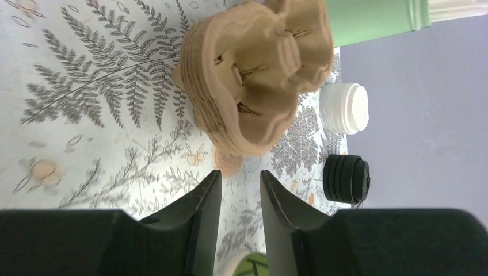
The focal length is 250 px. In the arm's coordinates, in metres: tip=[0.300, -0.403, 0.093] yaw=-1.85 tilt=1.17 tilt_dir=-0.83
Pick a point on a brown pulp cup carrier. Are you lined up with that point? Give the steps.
Brown pulp cup carrier: at (256, 58)
Where the gripper would land, going straight down: (164, 165)
Offset right in the picture ≈ 0.061 m
Offset up in the picture ≈ 0.095 m
Picture right, in the arm's axes = (cos(yaw), sin(yaw)) = (cos(-1.85), sin(-1.85)) = (-0.276, -0.961)
Picture up, in the arm's axes = (-sin(yaw), cos(yaw)) = (0.961, -0.276)
Move = offset right × picture right + offset up × picture up = 0.061 × (-0.276, -0.961) + 0.095 × (0.961, -0.276) = (0.074, -0.085) m
Goal = tip + move = (0.300, -0.403) + (0.074, -0.085) = (0.374, -0.488) m
Distance to move = √(0.074² + (-0.085)²) = 0.113 m
Lined up (within 0.02 m)? 0.113 ≥ 0.02, so no
